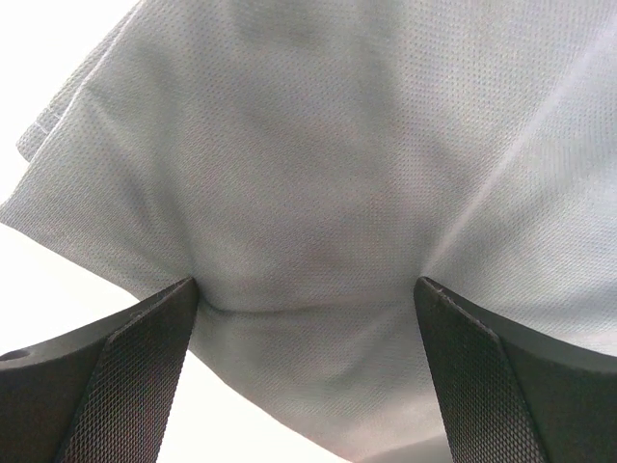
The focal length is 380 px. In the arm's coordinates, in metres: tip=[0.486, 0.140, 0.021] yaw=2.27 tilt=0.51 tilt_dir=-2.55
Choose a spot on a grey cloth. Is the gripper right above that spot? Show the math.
Grey cloth: at (305, 156)
Going straight down, the gripper lands at: (305, 284)
Gap right in the image ≈ 0.000 m
Gap up in the image ≈ 0.050 m
Image right, in the arm's axes = (cos(yaw), sin(yaw)) = (cos(2.27), sin(2.27)) = (-0.644, 0.765)
Image up, in the arm's axes = (-sin(yaw), cos(yaw)) = (-0.765, -0.644)
Move = gap right * image right + gap up * image up = 0.000 * (-0.644, 0.765) + 0.050 * (-0.765, -0.644) = (-0.038, -0.032) m
Goal = tip + move = (0.486, 0.140) + (-0.038, -0.032) = (0.448, 0.108) m
Length of the move = sqrt((-0.038)^2 + (-0.032)^2) = 0.050 m
Lined up (within 0.02 m)? 0.050 >= 0.02, so no
